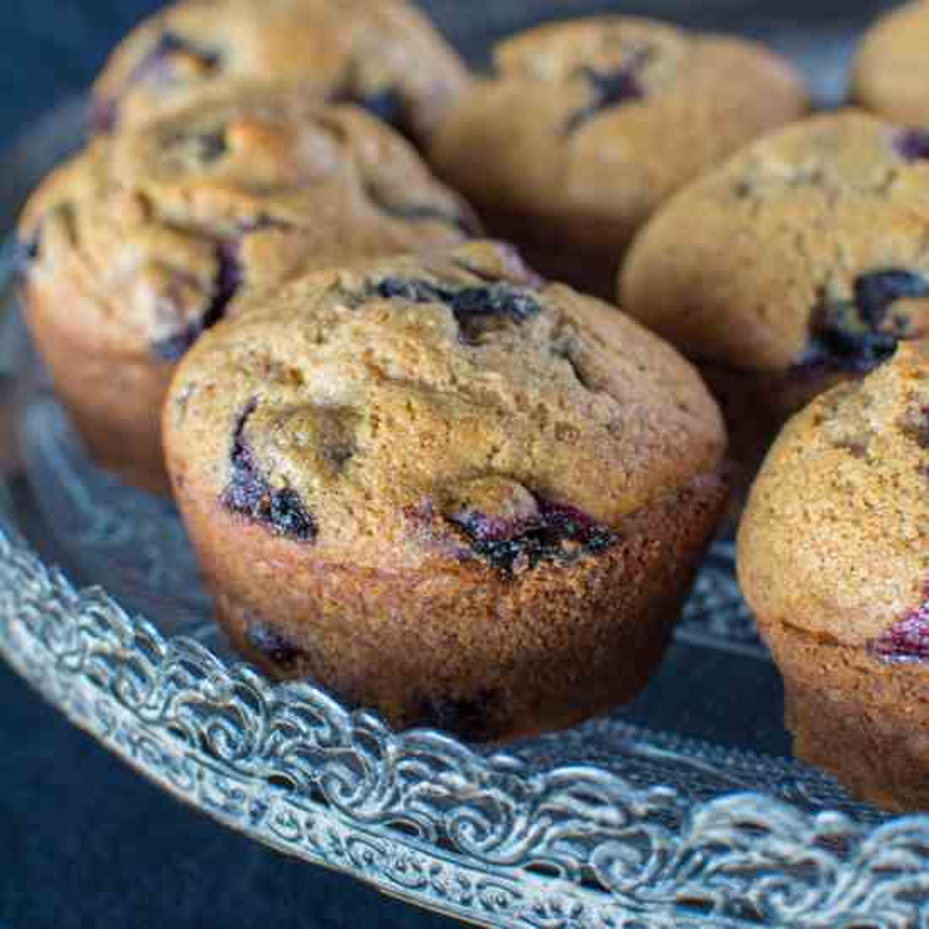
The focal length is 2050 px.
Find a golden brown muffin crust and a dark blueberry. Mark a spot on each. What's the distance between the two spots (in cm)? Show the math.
Golden brown muffin crust: pixel (448, 492), depth ≈ 24.1 cm
Dark blueberry: pixel (465, 301), depth ≈ 26.0 cm
Offset in the image plane ≈ 2.4 cm
Depth offset = 26.0 - 24.1 = 1.9 cm
Straight-line distance = sqrt(offset in the image plane^2 + depth offset^2) = sqrt(2.4^2 + 1.9^2) = 3.1 cm
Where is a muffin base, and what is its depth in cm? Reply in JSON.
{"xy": [460, 620], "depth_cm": 24.7}
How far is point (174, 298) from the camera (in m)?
0.286
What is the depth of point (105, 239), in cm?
29.5
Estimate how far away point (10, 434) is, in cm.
32.8
